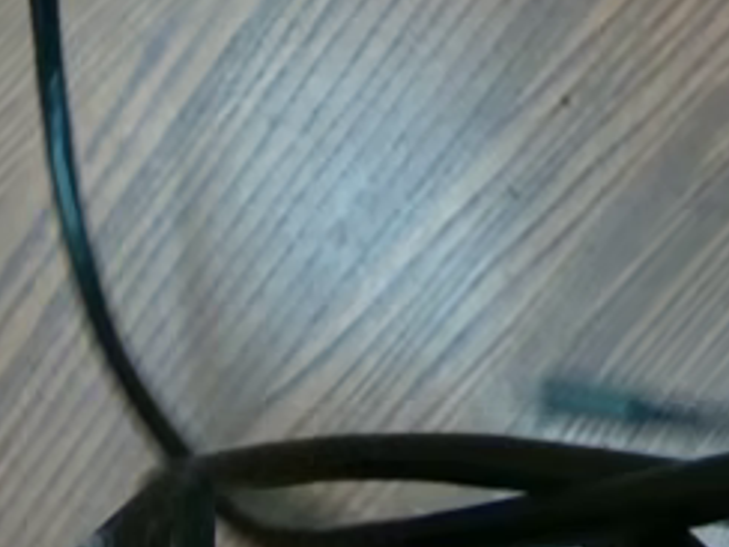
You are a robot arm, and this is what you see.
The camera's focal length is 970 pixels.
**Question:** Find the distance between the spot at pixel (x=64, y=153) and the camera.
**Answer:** About 0.357 m.

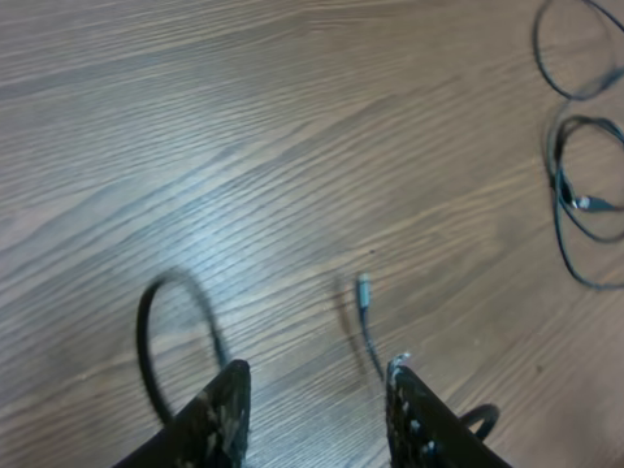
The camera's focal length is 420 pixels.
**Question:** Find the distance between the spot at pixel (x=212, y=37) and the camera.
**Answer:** About 0.368 m.

